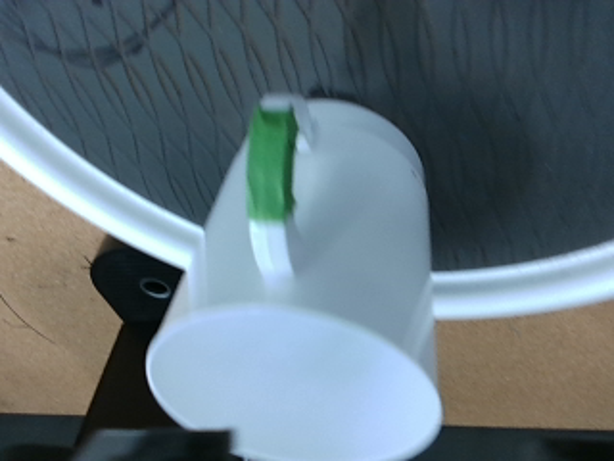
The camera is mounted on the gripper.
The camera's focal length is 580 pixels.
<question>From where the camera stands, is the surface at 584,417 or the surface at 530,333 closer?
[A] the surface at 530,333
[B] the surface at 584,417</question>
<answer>[A]</answer>
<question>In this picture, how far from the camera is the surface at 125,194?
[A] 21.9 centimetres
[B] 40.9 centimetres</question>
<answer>[A]</answer>
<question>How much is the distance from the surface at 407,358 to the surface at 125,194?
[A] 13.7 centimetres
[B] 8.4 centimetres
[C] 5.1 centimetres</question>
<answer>[A]</answer>
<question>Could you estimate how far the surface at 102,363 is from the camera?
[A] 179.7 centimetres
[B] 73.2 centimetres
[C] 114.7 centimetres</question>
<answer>[B]</answer>
